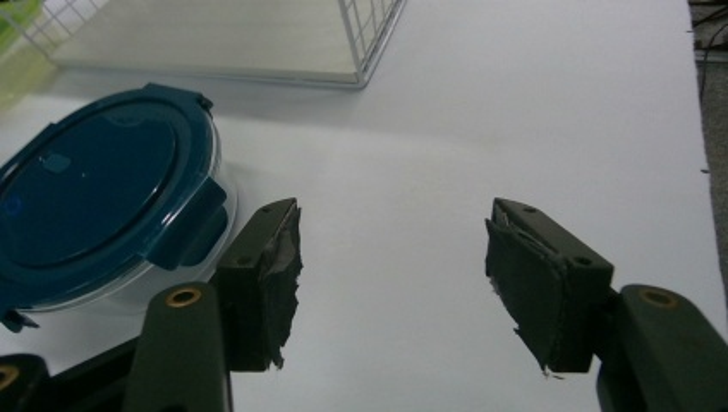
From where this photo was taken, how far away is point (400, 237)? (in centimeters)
About 22.8 centimeters.
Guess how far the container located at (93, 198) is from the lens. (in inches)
About 7.9 inches.
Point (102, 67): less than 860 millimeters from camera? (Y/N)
Y.
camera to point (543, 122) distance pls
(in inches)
About 10.0 inches.
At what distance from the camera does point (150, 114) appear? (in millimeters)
About 231 millimeters.
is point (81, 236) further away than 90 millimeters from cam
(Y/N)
Y.
